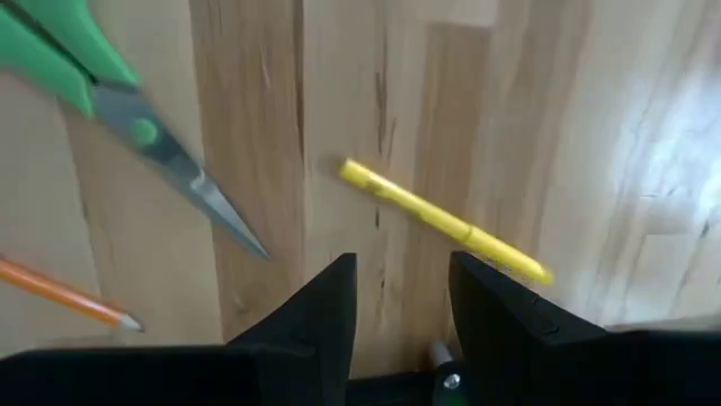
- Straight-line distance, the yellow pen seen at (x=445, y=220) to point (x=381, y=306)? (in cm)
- 6.0 centimeters
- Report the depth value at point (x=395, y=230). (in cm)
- 19.0 centimeters
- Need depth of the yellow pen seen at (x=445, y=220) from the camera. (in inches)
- 7.3 inches
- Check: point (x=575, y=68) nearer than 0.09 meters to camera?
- no
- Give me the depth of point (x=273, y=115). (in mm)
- 157 millimeters
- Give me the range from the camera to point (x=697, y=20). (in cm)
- 18.7 centimeters
